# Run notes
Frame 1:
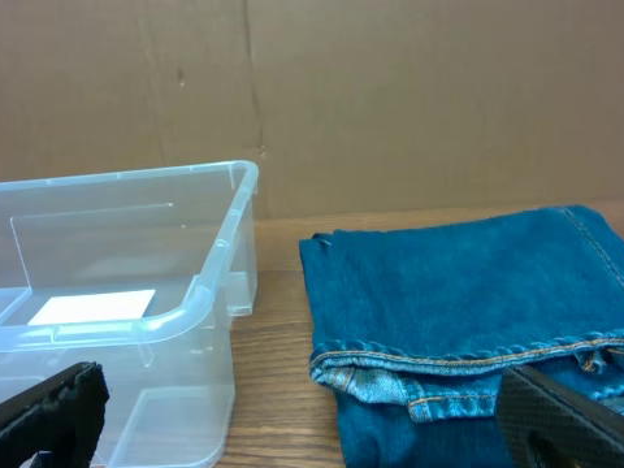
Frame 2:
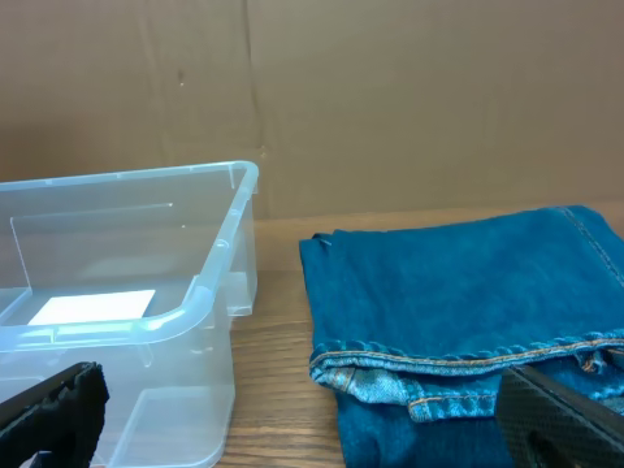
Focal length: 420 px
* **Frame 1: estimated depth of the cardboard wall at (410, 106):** 22.6 inches
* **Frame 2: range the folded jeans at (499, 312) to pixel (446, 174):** 13.5 inches
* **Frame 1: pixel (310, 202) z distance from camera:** 25.2 inches
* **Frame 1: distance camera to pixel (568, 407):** 2.9 inches
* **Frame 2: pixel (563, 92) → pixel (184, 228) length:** 20.3 inches
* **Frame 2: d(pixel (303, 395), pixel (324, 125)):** 15.0 inches
